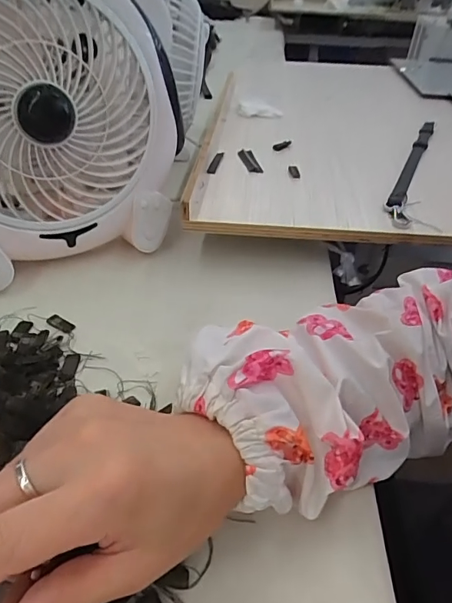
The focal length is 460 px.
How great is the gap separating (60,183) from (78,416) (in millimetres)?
257

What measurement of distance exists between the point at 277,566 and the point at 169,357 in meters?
0.161

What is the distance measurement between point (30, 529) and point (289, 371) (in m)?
0.126

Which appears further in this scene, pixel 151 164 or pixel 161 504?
pixel 151 164

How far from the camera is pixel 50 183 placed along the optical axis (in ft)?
1.241

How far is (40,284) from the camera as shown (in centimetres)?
40.0

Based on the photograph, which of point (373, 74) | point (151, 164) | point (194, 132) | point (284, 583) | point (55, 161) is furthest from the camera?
point (373, 74)

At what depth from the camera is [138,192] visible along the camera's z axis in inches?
16.80

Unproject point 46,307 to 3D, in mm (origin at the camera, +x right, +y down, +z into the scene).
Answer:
(-149, 5, 380)

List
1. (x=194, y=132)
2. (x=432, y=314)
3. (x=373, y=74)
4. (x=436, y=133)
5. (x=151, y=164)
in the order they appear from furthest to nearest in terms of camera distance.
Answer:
(x=373, y=74) → (x=194, y=132) → (x=436, y=133) → (x=151, y=164) → (x=432, y=314)

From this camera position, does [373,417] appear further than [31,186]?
No

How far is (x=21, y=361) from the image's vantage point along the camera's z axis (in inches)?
12.56

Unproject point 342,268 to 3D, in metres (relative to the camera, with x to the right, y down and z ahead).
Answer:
(0.119, -0.034, 0.468)

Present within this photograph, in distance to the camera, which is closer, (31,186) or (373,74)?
(31,186)

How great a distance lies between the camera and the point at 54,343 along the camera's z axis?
1.123 feet

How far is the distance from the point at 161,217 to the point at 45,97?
0.480ft

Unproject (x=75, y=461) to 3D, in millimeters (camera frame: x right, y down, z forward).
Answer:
(-53, 57, 162)

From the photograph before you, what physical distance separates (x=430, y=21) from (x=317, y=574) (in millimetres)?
1367

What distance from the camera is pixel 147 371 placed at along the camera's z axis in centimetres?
33.1

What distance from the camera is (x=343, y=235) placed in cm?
40.8

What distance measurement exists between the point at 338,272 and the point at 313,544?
0.942 feet

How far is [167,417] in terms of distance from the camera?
8.56 inches

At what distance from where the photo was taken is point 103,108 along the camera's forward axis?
0.381 metres
